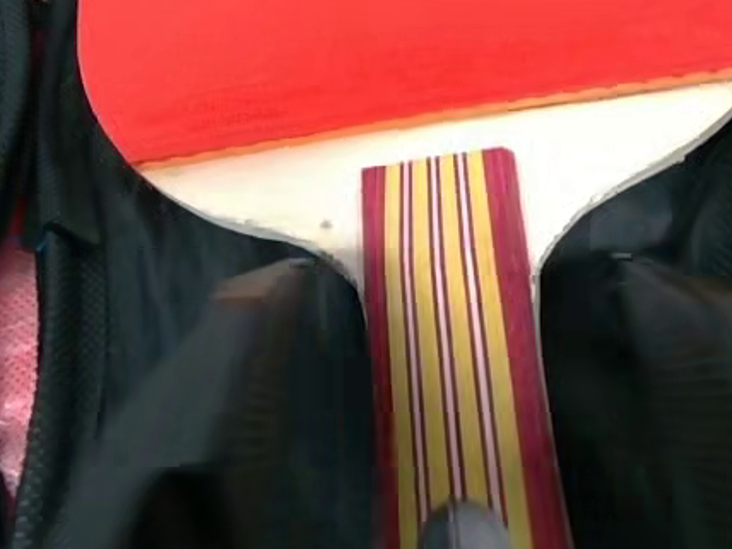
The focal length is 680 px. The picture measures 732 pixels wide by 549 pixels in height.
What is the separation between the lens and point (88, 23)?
0.478 ft

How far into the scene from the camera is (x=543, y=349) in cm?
10.1

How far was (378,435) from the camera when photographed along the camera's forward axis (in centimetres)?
10.2

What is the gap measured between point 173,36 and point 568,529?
118 mm

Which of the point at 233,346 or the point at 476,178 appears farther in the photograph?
the point at 476,178

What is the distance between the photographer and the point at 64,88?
150mm

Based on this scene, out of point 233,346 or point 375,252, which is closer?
point 233,346

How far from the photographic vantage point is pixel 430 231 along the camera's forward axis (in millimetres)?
111

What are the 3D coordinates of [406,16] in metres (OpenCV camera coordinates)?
(0.008, -0.050, 0.127)

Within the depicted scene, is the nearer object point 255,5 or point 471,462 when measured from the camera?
point 471,462

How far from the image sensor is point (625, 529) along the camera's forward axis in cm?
9.2

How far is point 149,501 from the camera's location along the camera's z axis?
63 mm

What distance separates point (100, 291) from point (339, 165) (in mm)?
54

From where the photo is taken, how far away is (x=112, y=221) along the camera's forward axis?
13.9cm

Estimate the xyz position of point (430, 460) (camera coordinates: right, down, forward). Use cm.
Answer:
(0.9, 2.6, 9.7)

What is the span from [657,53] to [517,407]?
66 millimetres

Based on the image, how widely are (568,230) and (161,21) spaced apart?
0.313 feet

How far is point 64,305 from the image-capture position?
0.429 feet

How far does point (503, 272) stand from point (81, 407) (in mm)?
80

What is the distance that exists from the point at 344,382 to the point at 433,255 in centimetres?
2.4

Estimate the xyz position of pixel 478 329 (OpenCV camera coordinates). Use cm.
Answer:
(1.7, 0.8, 10.2)
